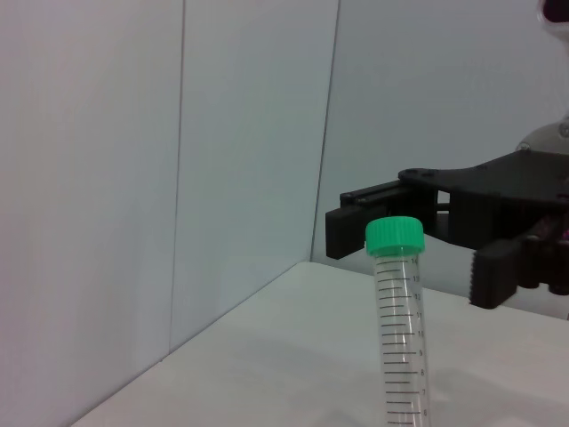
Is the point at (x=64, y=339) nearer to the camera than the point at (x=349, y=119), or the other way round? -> Looks like the point at (x=64, y=339).
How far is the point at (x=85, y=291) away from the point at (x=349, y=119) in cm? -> About 51 cm apart.
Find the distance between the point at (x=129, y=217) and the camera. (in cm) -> 45 cm or so.
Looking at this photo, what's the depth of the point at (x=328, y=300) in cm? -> I'd estimate 73 cm.
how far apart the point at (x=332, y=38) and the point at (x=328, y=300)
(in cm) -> My estimate is 37 cm.
